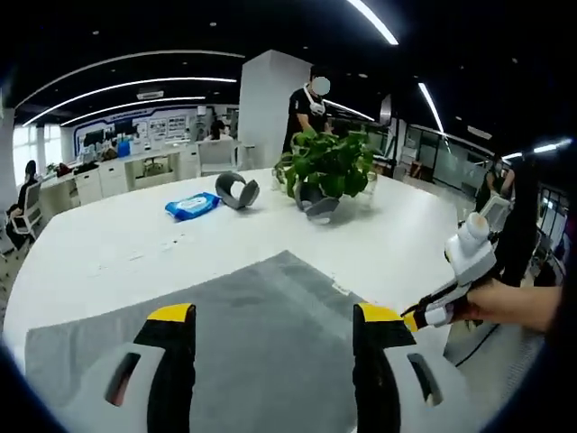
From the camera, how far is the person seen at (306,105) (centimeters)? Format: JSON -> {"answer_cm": 134.3}
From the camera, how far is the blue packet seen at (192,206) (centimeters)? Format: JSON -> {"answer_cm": 57.2}
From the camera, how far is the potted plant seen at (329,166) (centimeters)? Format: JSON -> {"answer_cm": 60.2}
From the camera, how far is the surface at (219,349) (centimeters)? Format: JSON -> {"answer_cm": 21.1}
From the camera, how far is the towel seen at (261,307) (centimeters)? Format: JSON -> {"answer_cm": 29.3}
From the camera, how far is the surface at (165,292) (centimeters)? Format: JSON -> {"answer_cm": 28.6}
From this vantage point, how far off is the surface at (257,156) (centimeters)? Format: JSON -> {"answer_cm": 327.3}
